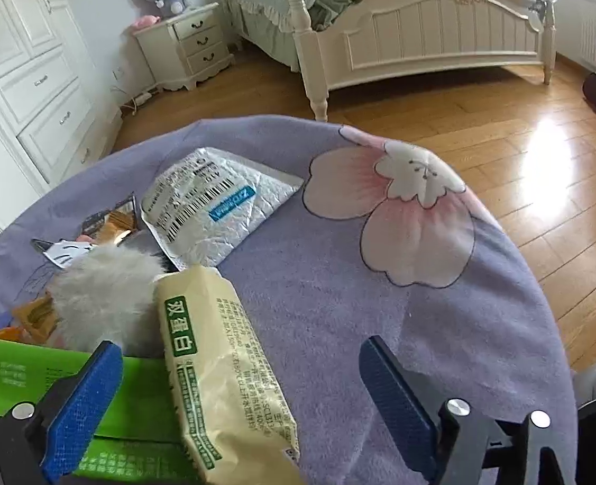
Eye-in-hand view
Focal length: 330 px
Along the viewing direction, how far away is the spot at pixel (443, 346), in inches?
Answer:
~5.3 inches
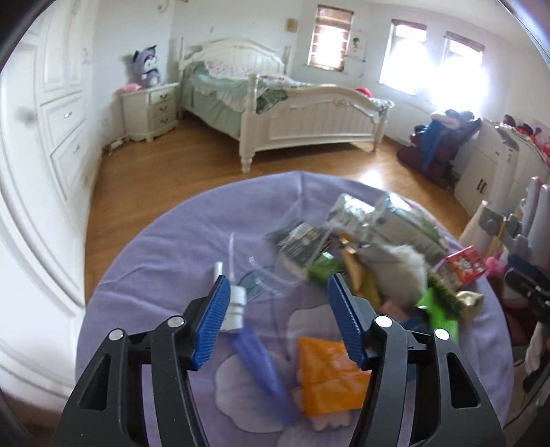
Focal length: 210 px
Along the viewing direction, how far away is the spot at pixel (233, 150), in inches?
Answer:
~68.8 inches
